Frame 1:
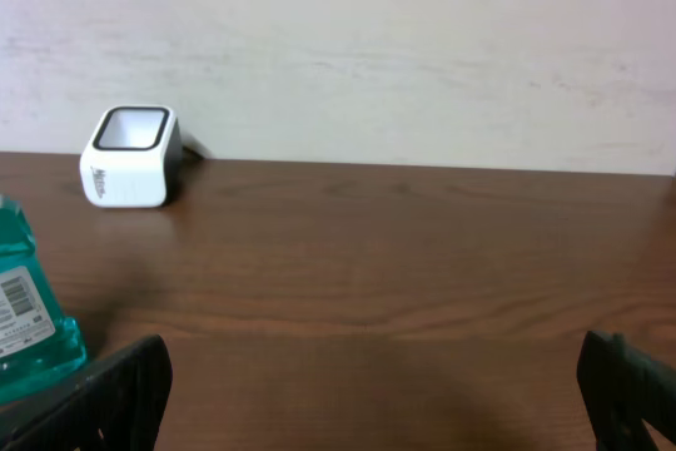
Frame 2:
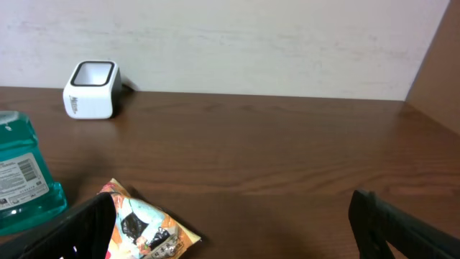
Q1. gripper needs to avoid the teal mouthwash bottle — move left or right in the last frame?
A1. right

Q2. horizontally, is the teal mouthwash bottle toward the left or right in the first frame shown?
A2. left

